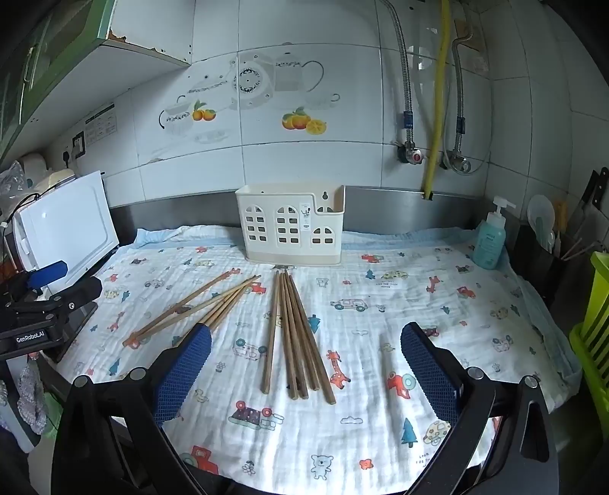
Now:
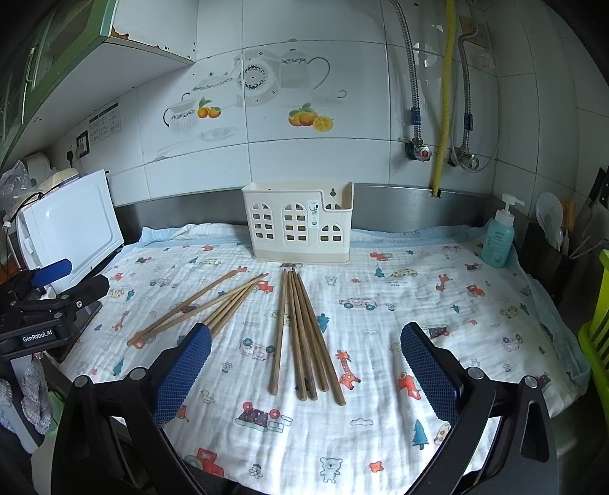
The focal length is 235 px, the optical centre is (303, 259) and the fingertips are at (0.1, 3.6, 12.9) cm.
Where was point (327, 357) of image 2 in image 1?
[318, 357]
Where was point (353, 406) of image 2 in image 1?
[343, 404]
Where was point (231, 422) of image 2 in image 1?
[225, 420]
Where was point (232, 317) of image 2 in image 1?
[225, 318]
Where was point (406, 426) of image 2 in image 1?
[395, 424]
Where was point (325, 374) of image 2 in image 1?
[316, 374]
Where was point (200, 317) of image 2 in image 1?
[194, 318]
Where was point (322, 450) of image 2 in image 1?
[313, 447]
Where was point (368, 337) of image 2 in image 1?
[358, 337]
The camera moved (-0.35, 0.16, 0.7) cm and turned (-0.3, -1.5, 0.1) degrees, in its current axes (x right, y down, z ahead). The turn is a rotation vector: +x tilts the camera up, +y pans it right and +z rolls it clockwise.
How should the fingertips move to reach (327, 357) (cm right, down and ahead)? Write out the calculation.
Same point in image 1: (318, 357)
Lens distortion: small
With the camera's turn undone = (318, 357) rotated by (0.3, 1.5, -0.1) degrees = (324, 356)
Disparity in x = 324 − 327 = -3 px, too small to triangulate
Depth ≈ 25.5 cm
Right of the camera ≈ 2.8 cm
Down from the camera ≈ 11.4 cm
Offset = (right, down, depth) − fingertips = (2.8, 11.4, 25.5) − (0.1, 3.6, 12.9) = (2.7, 7.8, 12.6) cm
Between the fingers? no
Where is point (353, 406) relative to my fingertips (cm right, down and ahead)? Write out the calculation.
Same point in image 1: (343, 404)
Lens distortion: too large to triangulate
Depth ≈ 20.4 cm
Right of the camera ≈ 5.2 cm
Down from the camera ≈ 15.2 cm
Offset = (right, down, depth) − fingertips = (5.2, 15.2, 20.4) − (0.1, 3.6, 12.9) = (5.1, 11.6, 7.5) cm
Between the fingers? no
